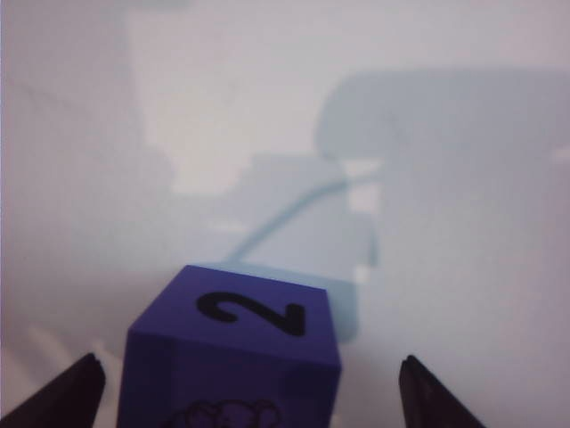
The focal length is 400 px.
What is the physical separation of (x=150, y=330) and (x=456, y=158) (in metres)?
0.106

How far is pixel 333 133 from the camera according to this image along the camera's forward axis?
0.134m

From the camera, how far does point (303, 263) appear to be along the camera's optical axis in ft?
0.466

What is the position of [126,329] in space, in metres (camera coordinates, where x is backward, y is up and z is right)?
(-0.148, -0.042, -0.059)

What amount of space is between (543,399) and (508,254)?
0.058m

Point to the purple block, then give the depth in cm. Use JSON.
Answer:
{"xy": [232, 357], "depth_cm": 9.5}

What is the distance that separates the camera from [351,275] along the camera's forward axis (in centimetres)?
14.2

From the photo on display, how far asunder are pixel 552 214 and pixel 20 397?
0.671 feet

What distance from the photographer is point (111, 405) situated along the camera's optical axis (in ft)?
0.491

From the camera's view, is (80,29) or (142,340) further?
(80,29)

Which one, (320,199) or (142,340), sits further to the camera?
(320,199)

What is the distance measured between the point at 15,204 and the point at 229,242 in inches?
2.96

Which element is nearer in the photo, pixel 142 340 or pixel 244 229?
pixel 142 340

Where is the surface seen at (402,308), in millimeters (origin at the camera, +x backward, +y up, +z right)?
(-144, -34, 40)

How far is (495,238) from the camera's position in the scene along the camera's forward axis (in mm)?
138

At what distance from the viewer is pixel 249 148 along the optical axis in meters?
0.136

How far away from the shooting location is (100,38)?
0.431ft

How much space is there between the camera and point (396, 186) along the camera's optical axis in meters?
0.136
